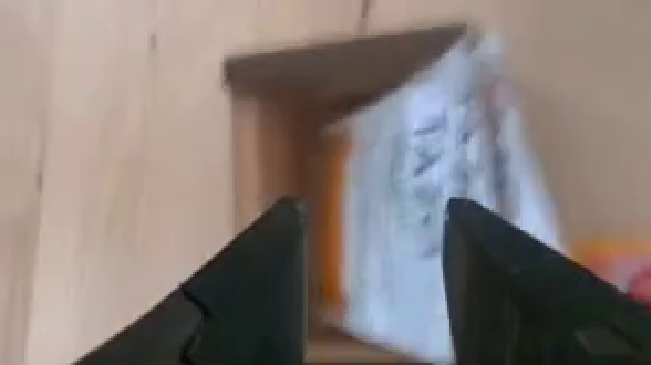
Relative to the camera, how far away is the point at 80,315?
0.924ft

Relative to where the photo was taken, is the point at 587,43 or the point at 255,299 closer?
the point at 255,299

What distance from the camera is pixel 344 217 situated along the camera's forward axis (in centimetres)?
21.2

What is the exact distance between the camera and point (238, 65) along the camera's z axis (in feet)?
0.641

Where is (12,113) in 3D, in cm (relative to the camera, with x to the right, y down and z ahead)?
(-13.6, -3.0, 30.4)

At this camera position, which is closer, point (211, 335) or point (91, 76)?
point (211, 335)

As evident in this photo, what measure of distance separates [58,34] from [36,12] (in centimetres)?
1.8

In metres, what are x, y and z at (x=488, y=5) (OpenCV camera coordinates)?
(0.054, -0.060, 0.238)

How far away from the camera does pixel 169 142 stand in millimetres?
275

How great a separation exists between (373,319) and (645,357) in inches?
5.19

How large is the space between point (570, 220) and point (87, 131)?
18.7 centimetres

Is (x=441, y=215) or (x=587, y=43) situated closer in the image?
(x=441, y=215)

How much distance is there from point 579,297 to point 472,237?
1.9cm

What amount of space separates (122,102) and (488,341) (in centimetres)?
22.7

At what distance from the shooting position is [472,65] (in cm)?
16.3

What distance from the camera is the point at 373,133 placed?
0.641 ft

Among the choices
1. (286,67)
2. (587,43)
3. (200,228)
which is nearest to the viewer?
(286,67)

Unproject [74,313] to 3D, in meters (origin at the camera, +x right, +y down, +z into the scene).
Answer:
(-0.099, 0.051, 0.283)

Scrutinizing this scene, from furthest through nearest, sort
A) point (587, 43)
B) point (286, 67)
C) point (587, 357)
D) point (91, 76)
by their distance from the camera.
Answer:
point (91, 76) > point (587, 43) > point (286, 67) > point (587, 357)

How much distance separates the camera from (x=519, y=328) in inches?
3.08

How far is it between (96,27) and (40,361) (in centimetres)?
13.7

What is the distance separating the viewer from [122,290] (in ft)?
0.905

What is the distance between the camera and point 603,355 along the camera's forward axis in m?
0.065
